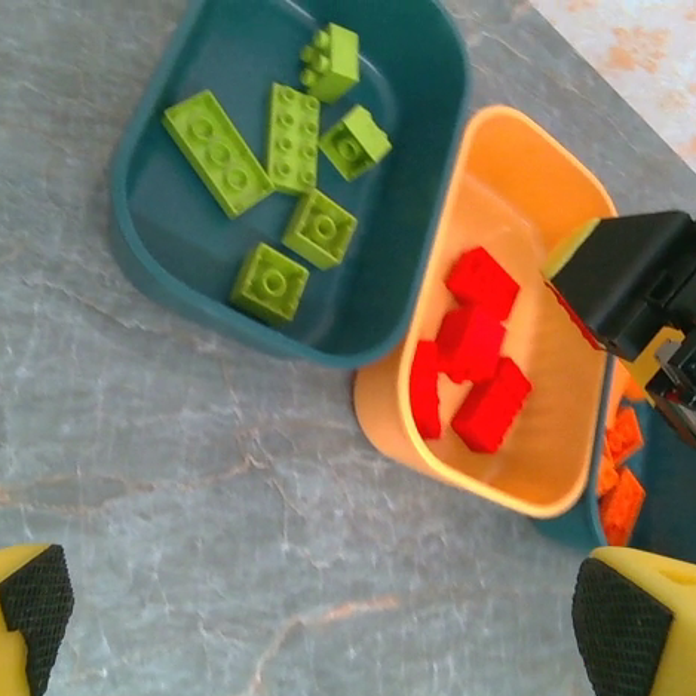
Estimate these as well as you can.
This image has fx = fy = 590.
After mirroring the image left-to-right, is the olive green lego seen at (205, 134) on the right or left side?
right
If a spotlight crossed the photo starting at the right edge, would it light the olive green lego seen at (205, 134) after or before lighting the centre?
after
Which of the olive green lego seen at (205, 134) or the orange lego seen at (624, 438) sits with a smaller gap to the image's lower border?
the orange lego
